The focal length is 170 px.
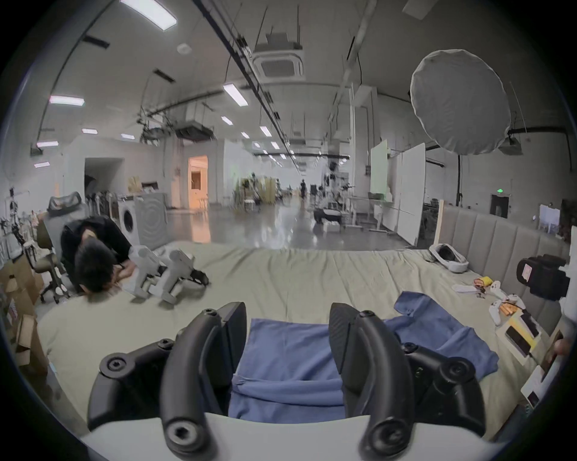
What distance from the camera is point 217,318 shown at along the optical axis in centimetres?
6.9

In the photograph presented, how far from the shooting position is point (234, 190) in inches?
264.40

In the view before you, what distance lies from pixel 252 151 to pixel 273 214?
148.75 inches

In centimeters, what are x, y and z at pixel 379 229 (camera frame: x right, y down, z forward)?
(215.7, -3.5, 372.3)

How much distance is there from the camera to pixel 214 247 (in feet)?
3.304

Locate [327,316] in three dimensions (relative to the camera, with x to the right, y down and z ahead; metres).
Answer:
(0.116, 0.256, 0.461)

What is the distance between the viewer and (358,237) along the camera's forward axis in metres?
3.153

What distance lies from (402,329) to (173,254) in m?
0.739

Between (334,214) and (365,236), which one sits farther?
(334,214)

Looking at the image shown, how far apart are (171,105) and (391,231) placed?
7.611 m

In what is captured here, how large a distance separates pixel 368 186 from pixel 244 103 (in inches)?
184.23

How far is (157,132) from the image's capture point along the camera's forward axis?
467.9cm

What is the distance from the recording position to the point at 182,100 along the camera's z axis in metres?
3.807

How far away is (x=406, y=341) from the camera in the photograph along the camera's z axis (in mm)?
319

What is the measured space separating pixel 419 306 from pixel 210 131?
7876mm

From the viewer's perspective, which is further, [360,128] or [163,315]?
[360,128]

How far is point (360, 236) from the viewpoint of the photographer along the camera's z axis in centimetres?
320.0

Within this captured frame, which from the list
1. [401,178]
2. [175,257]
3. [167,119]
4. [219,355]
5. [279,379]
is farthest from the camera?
[167,119]

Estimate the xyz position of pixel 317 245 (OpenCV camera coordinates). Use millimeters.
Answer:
(474, 238, 2757)

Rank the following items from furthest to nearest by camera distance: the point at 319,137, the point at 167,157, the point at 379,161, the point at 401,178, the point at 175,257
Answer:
the point at 319,137
the point at 167,157
the point at 379,161
the point at 401,178
the point at 175,257

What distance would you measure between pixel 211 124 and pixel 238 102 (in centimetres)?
268.6

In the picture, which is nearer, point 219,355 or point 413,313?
point 219,355

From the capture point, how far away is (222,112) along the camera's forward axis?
5651 millimetres
